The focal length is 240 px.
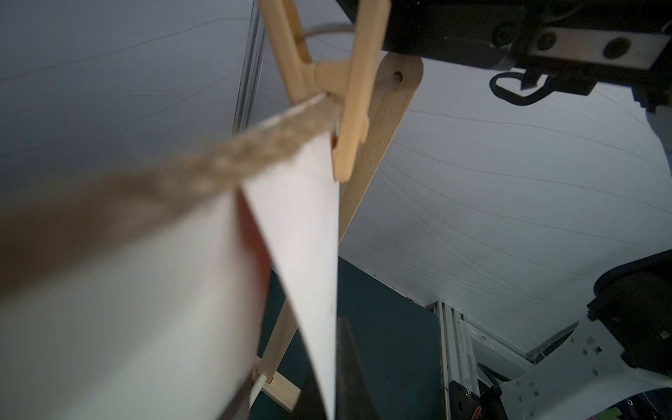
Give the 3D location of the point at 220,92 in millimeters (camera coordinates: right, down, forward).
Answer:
(-265, -244, 552)

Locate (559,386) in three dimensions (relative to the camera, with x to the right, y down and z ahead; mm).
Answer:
(300, 228, 310)

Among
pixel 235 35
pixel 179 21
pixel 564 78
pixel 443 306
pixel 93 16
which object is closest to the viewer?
pixel 564 78

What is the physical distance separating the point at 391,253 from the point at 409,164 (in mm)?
252

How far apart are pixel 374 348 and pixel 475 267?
331 millimetres

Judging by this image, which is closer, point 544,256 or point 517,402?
point 517,402

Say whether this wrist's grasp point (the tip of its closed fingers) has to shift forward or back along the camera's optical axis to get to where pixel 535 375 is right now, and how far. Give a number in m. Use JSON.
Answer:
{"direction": "forward", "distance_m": 0.252}

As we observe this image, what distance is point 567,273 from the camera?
1.776 ft

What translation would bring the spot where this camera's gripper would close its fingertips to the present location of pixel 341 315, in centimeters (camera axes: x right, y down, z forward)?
(1.9, 18.4, 43.2)

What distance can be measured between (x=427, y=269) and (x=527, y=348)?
34.2 cm

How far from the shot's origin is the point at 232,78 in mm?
564

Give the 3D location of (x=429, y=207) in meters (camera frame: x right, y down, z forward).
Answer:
(0.241, 0.010, 0.590)

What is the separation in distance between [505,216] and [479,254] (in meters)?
0.111

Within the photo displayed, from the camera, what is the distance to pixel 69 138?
0.333m

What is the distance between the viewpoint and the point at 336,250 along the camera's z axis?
8.6cm

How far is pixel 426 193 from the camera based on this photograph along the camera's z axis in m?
0.580

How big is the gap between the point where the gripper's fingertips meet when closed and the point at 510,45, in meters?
0.138

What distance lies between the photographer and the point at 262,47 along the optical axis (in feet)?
1.871

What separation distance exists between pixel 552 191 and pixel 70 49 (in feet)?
2.699

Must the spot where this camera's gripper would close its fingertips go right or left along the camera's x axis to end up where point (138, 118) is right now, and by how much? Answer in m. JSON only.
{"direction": "left", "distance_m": 0.339}

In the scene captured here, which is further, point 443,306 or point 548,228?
point 443,306

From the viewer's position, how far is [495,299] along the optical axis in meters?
0.625

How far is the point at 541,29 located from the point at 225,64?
1.914ft

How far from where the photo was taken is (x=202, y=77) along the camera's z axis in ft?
1.597

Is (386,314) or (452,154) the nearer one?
(452,154)

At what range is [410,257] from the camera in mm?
663

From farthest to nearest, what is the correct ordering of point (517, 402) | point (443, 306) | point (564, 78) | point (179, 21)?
point (443, 306) > point (179, 21) > point (517, 402) > point (564, 78)
